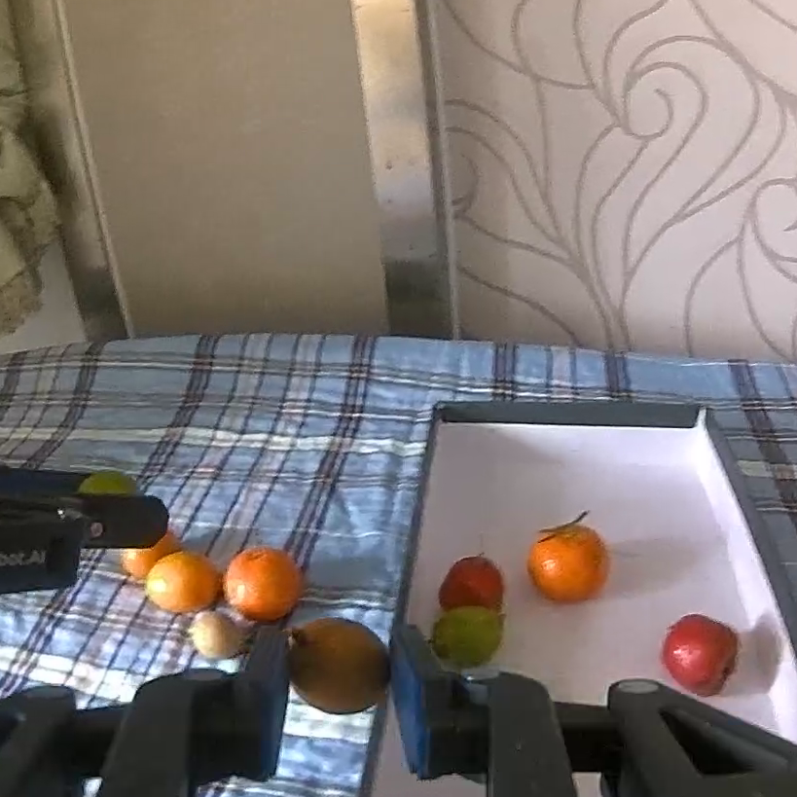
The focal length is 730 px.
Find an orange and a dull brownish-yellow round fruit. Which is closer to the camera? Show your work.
Orange: at (261, 577), depth ≈ 34.9 cm
Dull brownish-yellow round fruit: at (336, 657), depth ≈ 13.5 cm
Depths: 13.5 < 34.9
Answer: dull brownish-yellow round fruit
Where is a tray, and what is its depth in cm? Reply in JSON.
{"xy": [515, 468], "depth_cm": 42.1}
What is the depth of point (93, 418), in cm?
55.5
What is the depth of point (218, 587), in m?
0.366
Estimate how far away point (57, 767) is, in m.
0.076
